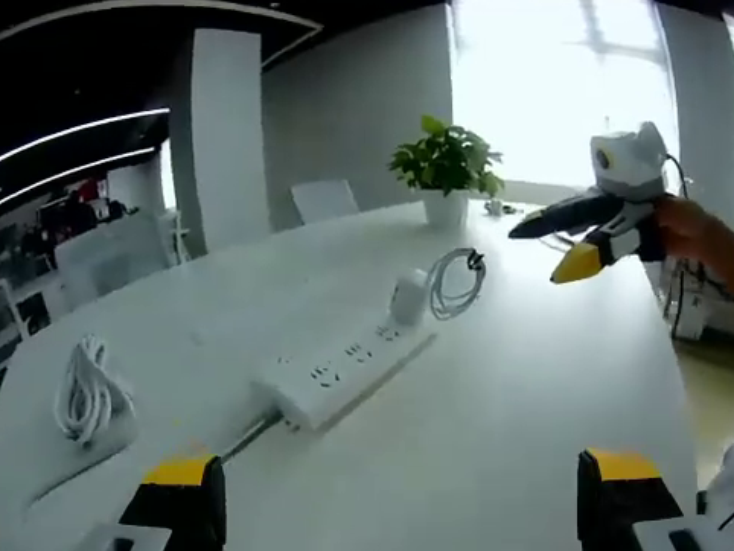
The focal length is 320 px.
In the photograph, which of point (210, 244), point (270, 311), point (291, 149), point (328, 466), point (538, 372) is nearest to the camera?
point (328, 466)

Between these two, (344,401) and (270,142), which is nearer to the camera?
(344,401)

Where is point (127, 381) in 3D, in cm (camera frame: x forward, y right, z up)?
(30.9, -30.9, -12.2)

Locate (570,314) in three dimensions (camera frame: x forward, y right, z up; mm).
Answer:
(379, 280, -48)

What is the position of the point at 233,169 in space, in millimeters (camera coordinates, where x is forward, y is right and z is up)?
(2514, -1152, 928)

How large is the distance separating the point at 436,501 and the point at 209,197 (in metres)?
2.745

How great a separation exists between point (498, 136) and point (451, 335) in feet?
7.405

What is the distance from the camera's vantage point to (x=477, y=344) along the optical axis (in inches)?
13.19

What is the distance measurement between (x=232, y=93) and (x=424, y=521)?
302.7 centimetres

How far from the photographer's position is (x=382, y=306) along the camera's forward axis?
0.455m

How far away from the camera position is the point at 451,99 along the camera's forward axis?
220.6 cm

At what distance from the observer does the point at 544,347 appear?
31.1 centimetres

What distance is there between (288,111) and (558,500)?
377.8 centimetres

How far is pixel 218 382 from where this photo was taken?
1.002 feet

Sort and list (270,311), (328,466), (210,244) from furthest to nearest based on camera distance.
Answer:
(210,244) > (270,311) > (328,466)

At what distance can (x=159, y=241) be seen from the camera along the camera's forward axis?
3.342 feet

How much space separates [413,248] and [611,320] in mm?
474

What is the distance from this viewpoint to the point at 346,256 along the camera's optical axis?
73.2cm

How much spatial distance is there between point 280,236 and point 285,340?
2.404ft

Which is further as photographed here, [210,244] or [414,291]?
[210,244]

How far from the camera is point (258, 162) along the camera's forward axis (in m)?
2.677

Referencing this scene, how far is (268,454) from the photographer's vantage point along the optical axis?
21.2 cm

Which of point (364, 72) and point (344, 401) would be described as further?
point (364, 72)
